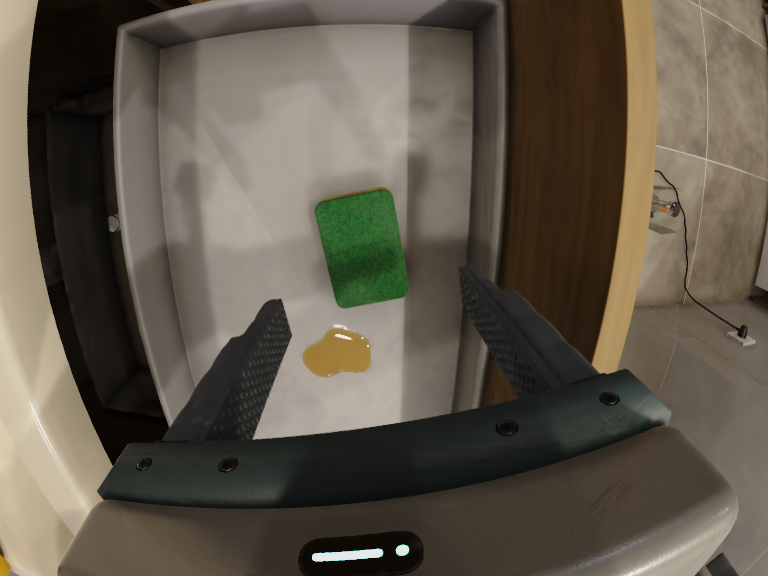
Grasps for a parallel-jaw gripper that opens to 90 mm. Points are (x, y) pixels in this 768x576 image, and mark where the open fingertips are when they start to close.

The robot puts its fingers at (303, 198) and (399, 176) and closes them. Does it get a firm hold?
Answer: No

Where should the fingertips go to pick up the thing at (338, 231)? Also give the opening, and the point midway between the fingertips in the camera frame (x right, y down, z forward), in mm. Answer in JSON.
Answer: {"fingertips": [[316, 254], [411, 235]], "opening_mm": 87, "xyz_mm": [-18, -38, 332]}

